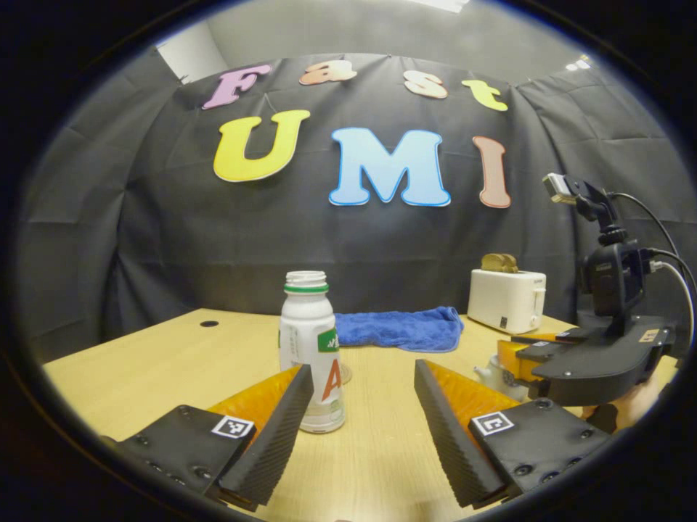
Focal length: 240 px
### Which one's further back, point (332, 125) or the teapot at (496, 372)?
point (332, 125)

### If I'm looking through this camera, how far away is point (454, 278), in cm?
67.4 cm

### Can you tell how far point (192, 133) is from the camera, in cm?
63.9 cm

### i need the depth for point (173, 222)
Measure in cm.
64.5 cm

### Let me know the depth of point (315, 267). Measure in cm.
66.1 cm

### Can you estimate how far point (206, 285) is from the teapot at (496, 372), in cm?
79.2 cm

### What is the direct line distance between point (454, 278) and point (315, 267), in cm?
43.1 cm

